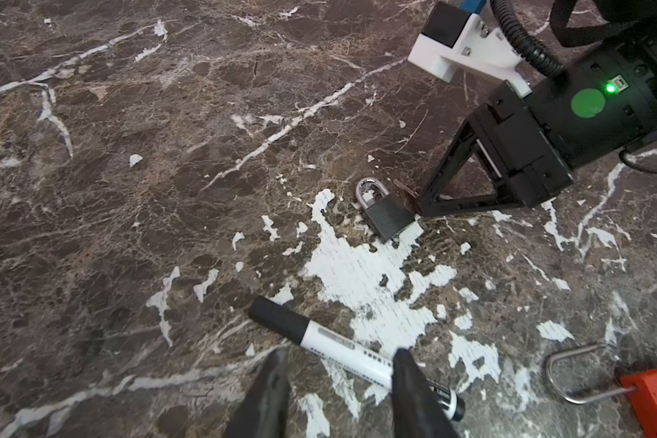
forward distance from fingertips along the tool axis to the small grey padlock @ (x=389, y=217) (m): 0.16
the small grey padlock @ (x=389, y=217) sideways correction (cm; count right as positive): 4
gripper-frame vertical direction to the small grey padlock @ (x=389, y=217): down
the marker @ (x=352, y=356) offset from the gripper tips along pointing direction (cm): 8
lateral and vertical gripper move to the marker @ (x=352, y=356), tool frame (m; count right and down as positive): (0.01, 0.10)
